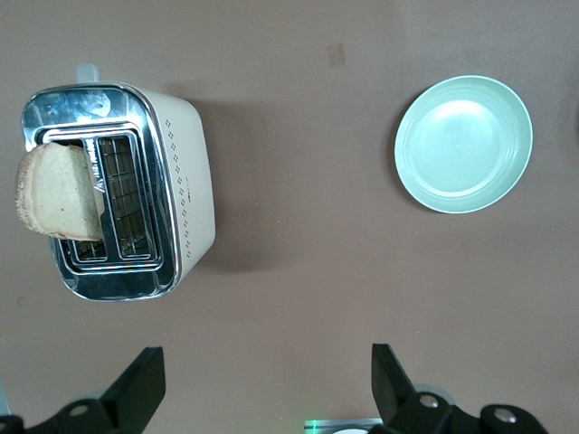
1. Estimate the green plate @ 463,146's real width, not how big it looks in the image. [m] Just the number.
0.200
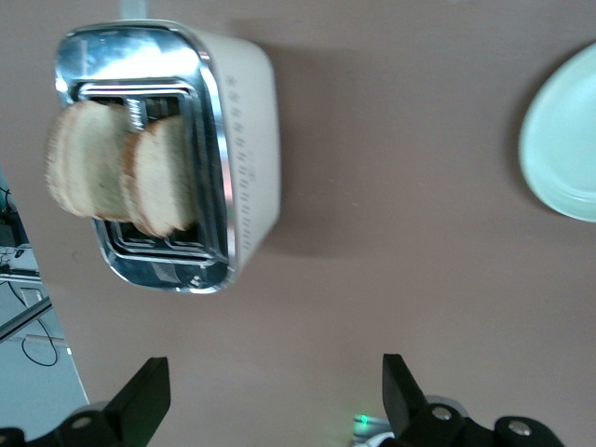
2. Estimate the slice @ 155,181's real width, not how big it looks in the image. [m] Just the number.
0.063
